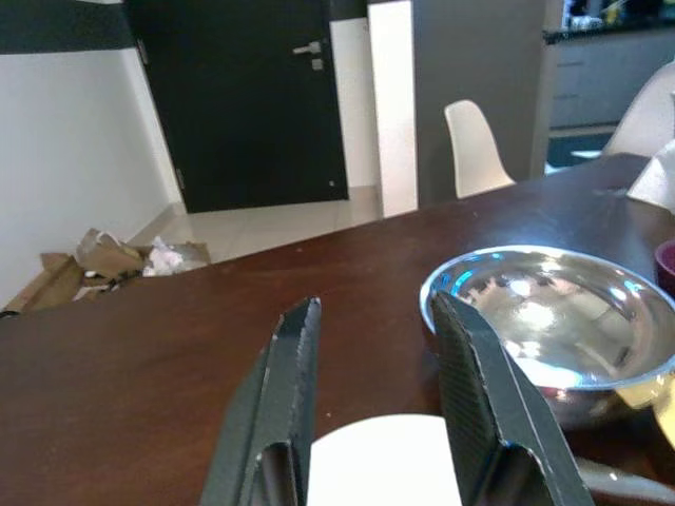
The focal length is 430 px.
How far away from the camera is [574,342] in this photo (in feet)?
1.02

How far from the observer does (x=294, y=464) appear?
0.219ft

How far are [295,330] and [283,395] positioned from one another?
0.02 metres

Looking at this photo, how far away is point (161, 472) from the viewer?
11.63 inches

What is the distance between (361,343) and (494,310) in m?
0.12

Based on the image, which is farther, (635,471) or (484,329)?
(635,471)

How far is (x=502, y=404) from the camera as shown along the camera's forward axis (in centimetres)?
7.1

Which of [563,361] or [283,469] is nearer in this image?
[283,469]

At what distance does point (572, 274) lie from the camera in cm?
35.2

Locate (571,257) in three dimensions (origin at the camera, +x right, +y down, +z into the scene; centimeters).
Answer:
(19.2, 0.5, 35.9)

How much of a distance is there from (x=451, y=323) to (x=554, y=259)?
31.7 centimetres

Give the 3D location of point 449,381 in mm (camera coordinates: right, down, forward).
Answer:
(23, 28, 92)

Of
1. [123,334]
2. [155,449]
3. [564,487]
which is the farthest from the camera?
[123,334]

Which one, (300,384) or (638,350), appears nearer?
(300,384)

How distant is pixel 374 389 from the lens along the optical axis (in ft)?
1.12

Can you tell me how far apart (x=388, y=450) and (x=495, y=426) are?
20.3cm

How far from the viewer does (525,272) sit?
36.3 centimetres

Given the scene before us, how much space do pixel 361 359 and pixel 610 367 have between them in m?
0.18

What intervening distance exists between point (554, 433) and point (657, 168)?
709 mm

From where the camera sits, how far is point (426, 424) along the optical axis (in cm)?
25.5

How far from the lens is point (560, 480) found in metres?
0.06

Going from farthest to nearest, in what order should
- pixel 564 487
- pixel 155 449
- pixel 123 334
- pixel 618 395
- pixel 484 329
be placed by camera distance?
pixel 123 334 > pixel 155 449 > pixel 618 395 > pixel 484 329 > pixel 564 487

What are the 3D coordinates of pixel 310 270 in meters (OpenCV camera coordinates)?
(-0.037, 0.023, 0.529)
